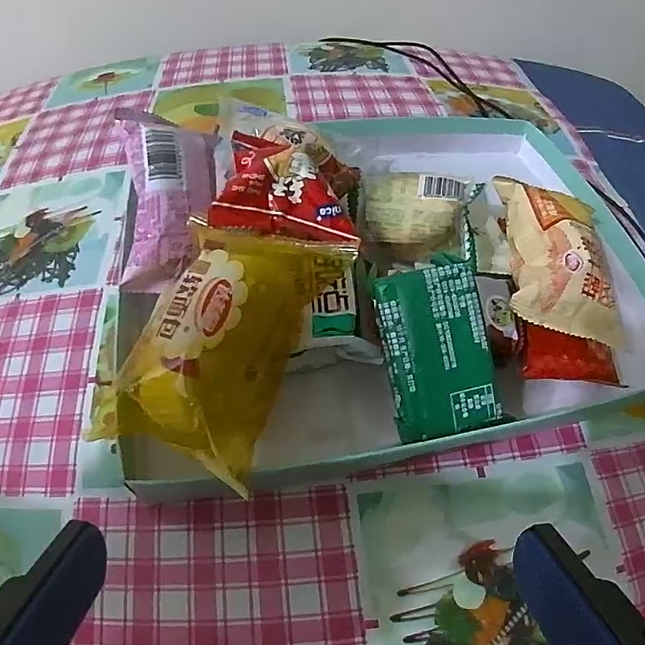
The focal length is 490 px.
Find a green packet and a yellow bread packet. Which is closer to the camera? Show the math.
Green packet: pixel (427, 309), depth ≈ 19.0 cm
Yellow bread packet: pixel (201, 377), depth ≈ 16.3 cm
Depths: 16.3 < 19.0
Closer to the camera: yellow bread packet
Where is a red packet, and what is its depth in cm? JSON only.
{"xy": [276, 193], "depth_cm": 21.7}
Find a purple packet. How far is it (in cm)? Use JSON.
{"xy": [169, 161], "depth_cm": 22.2}
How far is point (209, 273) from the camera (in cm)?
16.7
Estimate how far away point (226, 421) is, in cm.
17.0
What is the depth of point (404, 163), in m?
0.328
